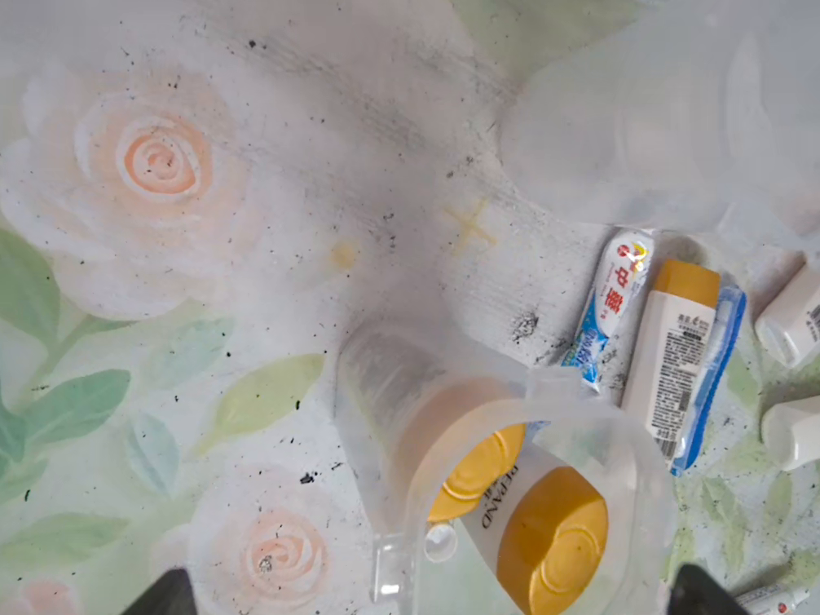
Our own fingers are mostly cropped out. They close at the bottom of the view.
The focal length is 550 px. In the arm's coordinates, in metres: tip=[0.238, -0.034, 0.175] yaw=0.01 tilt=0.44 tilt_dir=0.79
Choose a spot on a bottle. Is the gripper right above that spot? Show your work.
Bottle: at (795, 321)
Spot straight below the gripper: (325, 349)
Error right in the image ≈ 0.268 m
Error up in the image ≈ -0.005 m (measured in the arm's xy plane; from this camera angle, the point appears above the landing spot)
Image right, in the arm's axes = (cos(yaw), sin(yaw)) = (cos(0.01), sin(0.01)) = (1.000, 0.010)
Image up, in the arm's axes = (-sin(yaw), cos(yaw)) = (-0.010, 1.000)
Move = error right × image right + error up × image up = 0.268 × (1.000, 0.010) + (-0.005) × (-0.010, 1.000) = (0.268, -0.002) m
Goal = tip + move = (0.238, -0.034) + (0.268, -0.002) = (0.506, -0.036) m
Length of the move = √(0.268² + (-0.002)²) = 0.268 m
Lined up (within 0.02 m)? 0.268 ≥ 0.02, so no
